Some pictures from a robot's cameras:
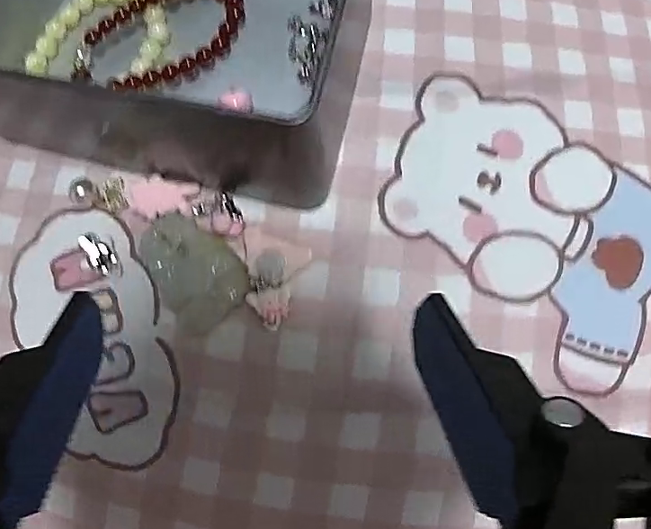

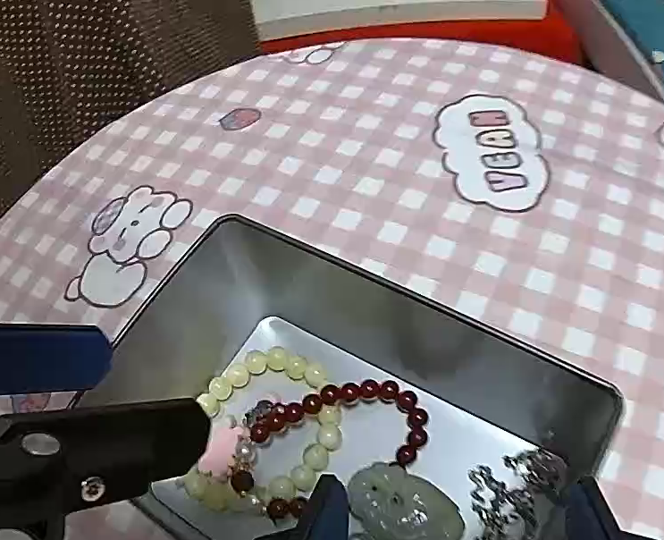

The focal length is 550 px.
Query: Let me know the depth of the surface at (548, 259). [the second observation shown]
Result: I'd say 24.0 cm.
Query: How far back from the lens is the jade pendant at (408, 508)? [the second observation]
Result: Somewhere near 18.1 cm.
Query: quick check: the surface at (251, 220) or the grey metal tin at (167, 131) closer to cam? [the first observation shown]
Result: The closer one is the grey metal tin at (167, 131).
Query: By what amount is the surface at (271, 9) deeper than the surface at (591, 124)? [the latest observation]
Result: Something like 80.4 cm.
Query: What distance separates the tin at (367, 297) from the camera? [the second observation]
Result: The tin at (367, 297) sits about 17.6 cm away.
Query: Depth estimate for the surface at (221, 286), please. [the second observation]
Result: Roughly 20.5 cm.
